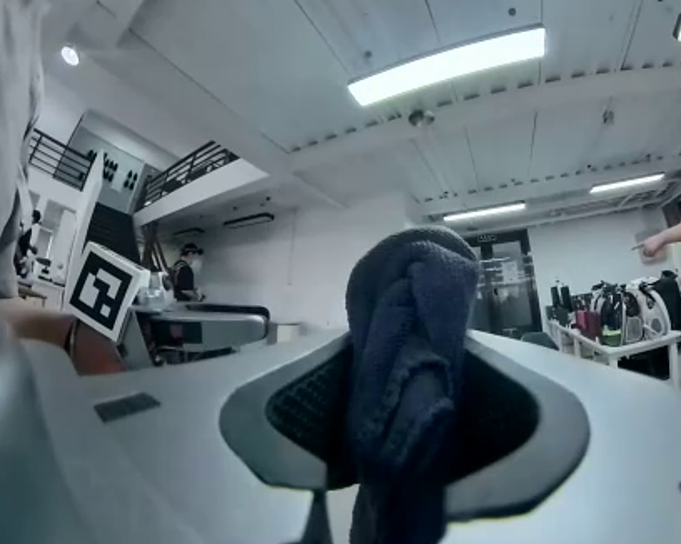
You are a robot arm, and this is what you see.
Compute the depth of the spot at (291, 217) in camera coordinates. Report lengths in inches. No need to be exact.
Roughly 172 inches from the viewpoint.
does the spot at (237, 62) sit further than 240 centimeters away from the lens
no
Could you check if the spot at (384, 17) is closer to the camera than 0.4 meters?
no
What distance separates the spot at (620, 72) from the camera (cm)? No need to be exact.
78 centimeters from the camera.
